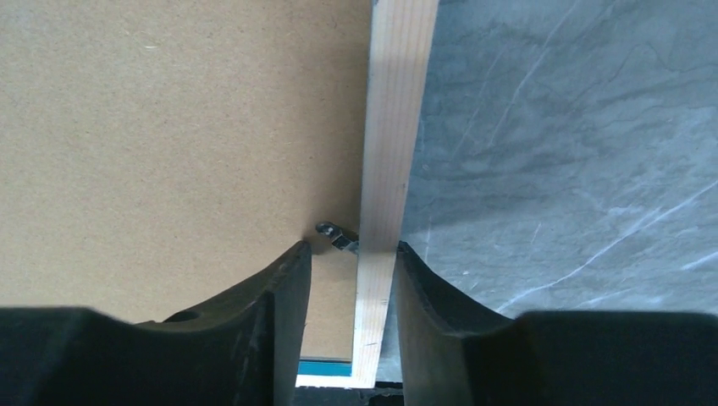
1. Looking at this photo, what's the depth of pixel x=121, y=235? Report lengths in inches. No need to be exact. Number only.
6
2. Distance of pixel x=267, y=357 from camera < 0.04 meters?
no
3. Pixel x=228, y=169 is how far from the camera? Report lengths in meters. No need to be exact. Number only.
0.14
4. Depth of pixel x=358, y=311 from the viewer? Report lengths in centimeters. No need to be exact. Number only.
17
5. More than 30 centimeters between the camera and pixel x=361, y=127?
no
